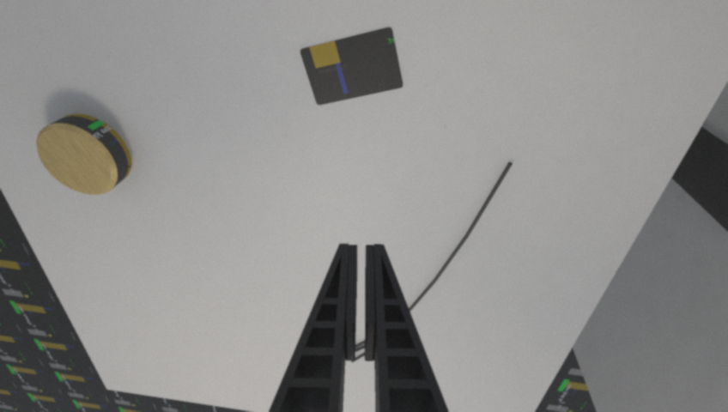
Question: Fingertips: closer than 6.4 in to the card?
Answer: no

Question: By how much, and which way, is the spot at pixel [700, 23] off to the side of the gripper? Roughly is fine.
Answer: 10 in to the right

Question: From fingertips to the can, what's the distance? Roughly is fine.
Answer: 16 in

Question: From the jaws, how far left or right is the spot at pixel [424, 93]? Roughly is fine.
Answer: 2 in to the right

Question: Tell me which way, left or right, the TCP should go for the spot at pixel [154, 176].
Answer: left

